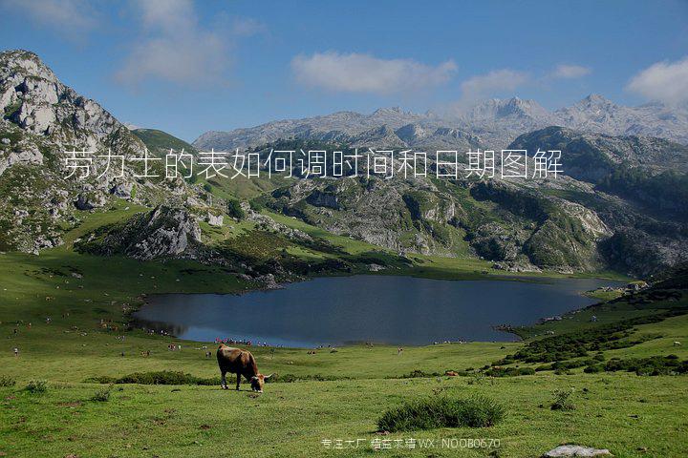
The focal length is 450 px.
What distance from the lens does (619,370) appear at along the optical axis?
133 feet

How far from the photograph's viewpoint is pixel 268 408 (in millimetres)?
28016

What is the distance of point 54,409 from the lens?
85.5 ft

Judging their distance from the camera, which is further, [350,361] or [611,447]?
[350,361]

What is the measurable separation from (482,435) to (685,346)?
40442mm

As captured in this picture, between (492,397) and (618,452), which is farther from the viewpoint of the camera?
(492,397)

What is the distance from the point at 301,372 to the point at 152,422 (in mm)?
40124

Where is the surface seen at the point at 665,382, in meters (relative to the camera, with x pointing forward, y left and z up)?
(31.06, -22.02, -10.50)

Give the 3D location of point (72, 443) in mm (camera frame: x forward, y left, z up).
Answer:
(21250, 12736, -10050)

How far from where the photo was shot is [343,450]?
18.0 m

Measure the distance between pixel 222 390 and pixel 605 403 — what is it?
26.3 meters

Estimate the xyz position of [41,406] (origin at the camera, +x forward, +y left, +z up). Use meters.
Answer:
(26.48, 17.66, -10.41)

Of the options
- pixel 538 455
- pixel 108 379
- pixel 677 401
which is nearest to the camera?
pixel 538 455

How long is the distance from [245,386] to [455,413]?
23.3m

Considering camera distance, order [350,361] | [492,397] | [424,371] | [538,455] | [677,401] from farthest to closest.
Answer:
[350,361]
[424,371]
[492,397]
[677,401]
[538,455]

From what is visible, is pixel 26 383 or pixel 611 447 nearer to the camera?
pixel 611 447

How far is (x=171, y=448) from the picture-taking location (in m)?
20.7

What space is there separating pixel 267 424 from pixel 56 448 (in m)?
9.78

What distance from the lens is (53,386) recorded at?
104 ft

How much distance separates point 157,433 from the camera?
23281 millimetres

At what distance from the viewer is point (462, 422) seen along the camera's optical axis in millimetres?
20562

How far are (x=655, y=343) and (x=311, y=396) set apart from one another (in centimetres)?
4356

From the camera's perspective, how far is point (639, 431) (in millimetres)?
18500
